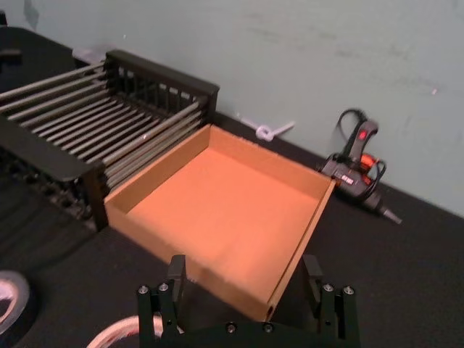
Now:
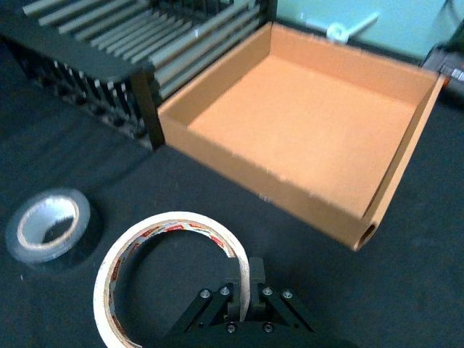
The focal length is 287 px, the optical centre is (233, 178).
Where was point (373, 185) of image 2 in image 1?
[280, 267]
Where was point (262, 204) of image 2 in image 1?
[189, 285]
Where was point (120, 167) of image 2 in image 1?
[63, 248]
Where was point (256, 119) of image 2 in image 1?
[191, 205]
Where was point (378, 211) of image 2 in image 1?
[275, 295]
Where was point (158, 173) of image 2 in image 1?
[99, 254]
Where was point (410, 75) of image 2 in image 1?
[313, 177]
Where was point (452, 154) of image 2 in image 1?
[341, 241]
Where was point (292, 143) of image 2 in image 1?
[219, 229]
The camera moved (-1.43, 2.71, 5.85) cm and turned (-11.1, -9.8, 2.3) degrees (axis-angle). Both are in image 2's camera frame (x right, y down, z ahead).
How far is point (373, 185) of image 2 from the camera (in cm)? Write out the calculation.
In image 1: (280, 267)
Lens distortion: small
With the camera's turn undone = (280, 267) rotated by (11.1, 9.8, -2.3) degrees = (332, 208)
Shift in x = 332 - 373 = -41 px
Pixels from centre = 332 - 233 = 99 px
Depth = (focal length · move right - pixels from centre · move ahead) / shift = (287 · (-1.43) - 99 · 5.85) / (-41) = (-410.41 - 579.15) / (-41) = -989.56 / (-41) = 24.1 cm
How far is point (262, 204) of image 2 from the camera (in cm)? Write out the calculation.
In image 1: (189, 285)
Lens distortion: small
With the camera's turn undone = (189, 285) rotated by (11.1, 9.8, -2.3) degrees = (243, 225)
Shift in y = 225 - 204 = 21 px
Pixels from centre = 225 - 178 = 47 px
Depth = (focal length · move down - pixels from centre · move ahead) / shift = (287 · 2.71 - 47 · 5.85) / 21 = (777.77 - 274.95) / 21 = 502.82 / 21 = 23.9 cm
